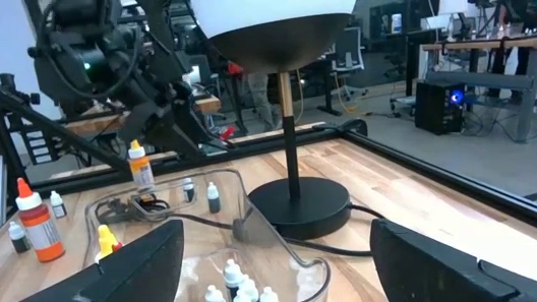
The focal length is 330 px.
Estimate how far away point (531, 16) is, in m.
2.600
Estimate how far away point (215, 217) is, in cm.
51.2
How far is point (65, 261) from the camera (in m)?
0.454
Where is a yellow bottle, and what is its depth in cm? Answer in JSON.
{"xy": [138, 161], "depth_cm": 59.4}
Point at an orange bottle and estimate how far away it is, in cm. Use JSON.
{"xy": [37, 220], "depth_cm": 43.9}
